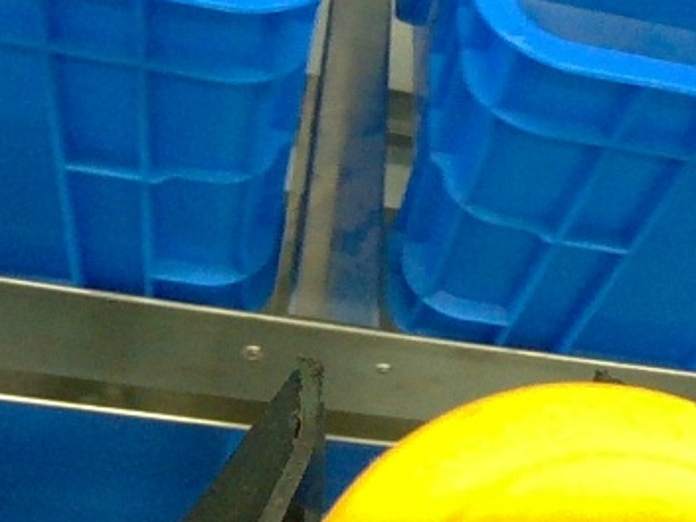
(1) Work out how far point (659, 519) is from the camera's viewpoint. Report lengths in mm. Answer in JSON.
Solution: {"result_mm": 70}
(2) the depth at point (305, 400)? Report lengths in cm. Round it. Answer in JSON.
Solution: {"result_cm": 9}
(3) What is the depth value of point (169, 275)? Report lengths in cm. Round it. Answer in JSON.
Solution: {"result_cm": 31}
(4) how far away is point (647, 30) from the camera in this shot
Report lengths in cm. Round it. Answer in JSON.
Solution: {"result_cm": 55}
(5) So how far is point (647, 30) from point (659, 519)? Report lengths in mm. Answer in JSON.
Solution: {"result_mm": 552}
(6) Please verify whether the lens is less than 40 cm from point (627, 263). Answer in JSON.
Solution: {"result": true}
